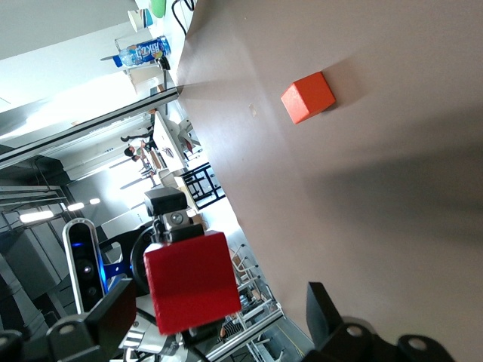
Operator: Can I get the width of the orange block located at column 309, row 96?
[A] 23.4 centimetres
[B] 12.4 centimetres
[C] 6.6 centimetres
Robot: [C]
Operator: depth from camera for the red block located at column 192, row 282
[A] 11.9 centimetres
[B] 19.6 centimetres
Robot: [B]
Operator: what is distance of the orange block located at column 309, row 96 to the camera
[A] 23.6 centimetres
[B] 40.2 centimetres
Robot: [B]
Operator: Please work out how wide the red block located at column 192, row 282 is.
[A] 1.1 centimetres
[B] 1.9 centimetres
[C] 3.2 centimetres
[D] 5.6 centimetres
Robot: [D]
